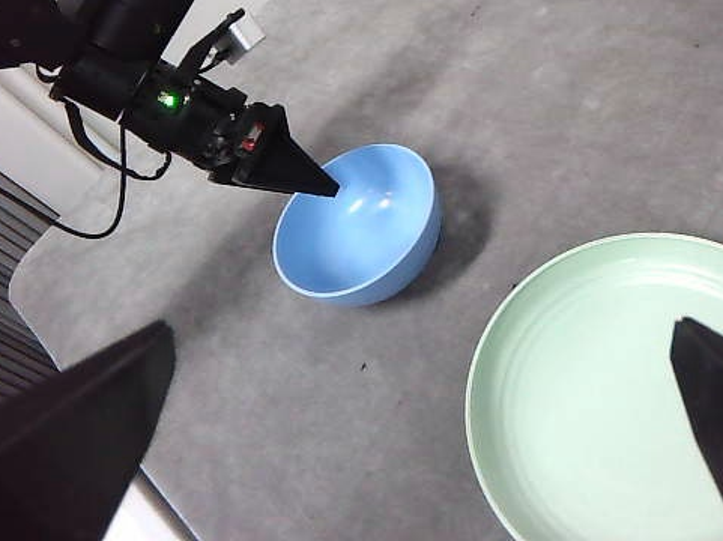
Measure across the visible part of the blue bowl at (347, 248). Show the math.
Physical size ≈ 13.1 cm
Edge pixels: (297, 290), (427, 166)
Apparent size = √((427 - 297)² + (290 - 166)²) = 180 px
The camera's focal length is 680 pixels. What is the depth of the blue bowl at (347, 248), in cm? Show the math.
Distance from the camera = focal length × physical size / apparent size = 680 × 13.1 / 180 = 49.5 cm
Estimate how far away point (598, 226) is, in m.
0.469
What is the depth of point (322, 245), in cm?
53.3
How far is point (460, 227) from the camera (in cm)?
52.0
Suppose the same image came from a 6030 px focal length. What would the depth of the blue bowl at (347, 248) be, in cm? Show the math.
Distance from the camera = focal length × physical size / apparent size = 6030 × 13.1 / 180 = 438.9 cm
